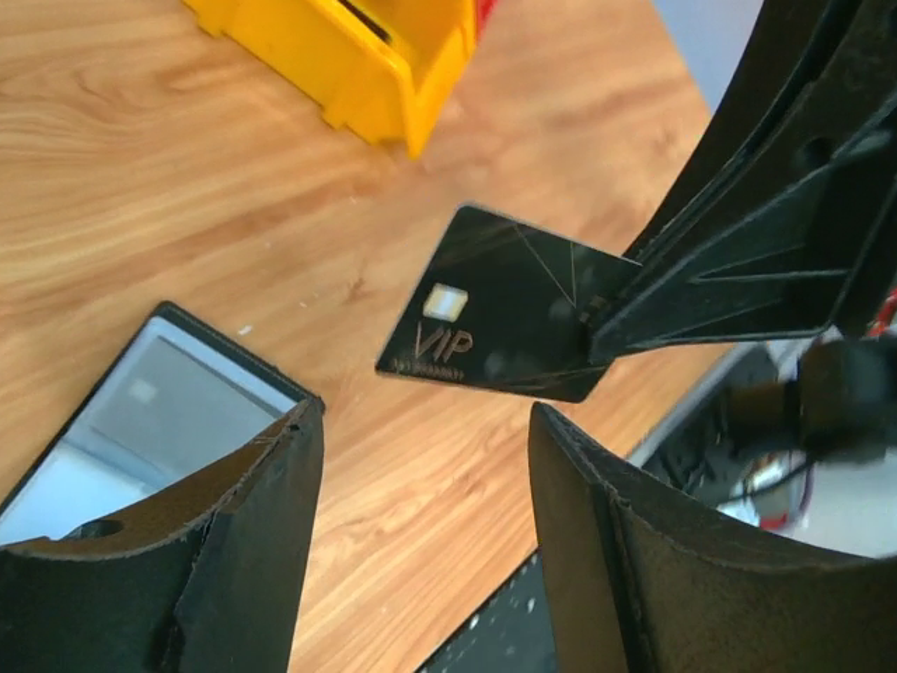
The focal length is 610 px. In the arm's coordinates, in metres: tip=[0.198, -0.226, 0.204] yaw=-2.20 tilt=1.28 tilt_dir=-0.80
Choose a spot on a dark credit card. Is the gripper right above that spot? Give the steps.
Dark credit card: pixel (491, 330)
Going straight down, the gripper lands at: (236, 486)
Error right in the picture ≈ 0.023 m
Error up in the picture ≈ 0.026 m
Picture right, in the arm's axes = (cos(yaw), sin(yaw)) = (cos(-2.20), sin(-2.20)) = (-0.589, -0.808)
Picture up, in the arm's axes = (-sin(yaw), cos(yaw)) = (0.808, -0.589)
Move = error right × picture right + error up × picture up = 0.023 × (-0.589, -0.808) + 0.026 × (0.808, -0.589) = (0.007, -0.034) m
Target = tip + move = (0.198, -0.226) + (0.007, -0.034) = (0.205, -0.260) m
Length of the move = √(0.007² + (-0.034)²) = 0.035 m
Lined up (within 0.02 m)? 0.035 ≥ 0.02, so no
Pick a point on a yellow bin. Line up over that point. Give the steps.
Yellow bin: pixel (372, 55)
Going straight down, the gripper lands at: (236, 486)
Error right in the picture ≈ 0.028 m
Error up in the picture ≈ 0.226 m
Picture right, in the arm's axes = (cos(yaw), sin(yaw)) = (cos(-2.20), sin(-2.20)) = (-0.589, -0.808)
Picture up, in the arm's axes = (-sin(yaw), cos(yaw)) = (0.808, -0.589)
Move = error right × picture right + error up × picture up = 0.028 × (-0.589, -0.808) + 0.226 × (0.808, -0.589) = (0.166, -0.156) m
Target = tip + move = (0.198, -0.226) + (0.166, -0.156) = (0.364, -0.382) m
Length of the move = √(0.166² + (-0.156)²) = 0.228 m
Lined up to begin with (within 0.02 m)? 0.228 ≥ 0.02, so no
